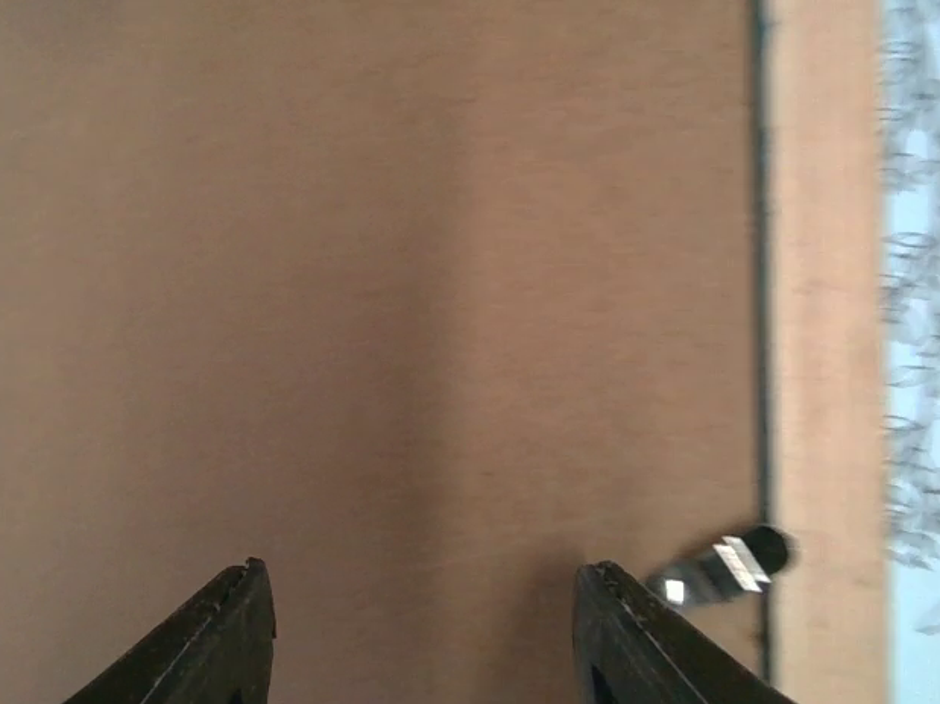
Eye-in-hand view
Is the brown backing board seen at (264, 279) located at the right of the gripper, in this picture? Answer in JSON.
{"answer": false}

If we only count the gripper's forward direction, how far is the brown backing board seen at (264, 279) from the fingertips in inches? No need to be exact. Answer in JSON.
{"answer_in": 2}

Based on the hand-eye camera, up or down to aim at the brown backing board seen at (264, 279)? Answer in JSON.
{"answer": "up"}

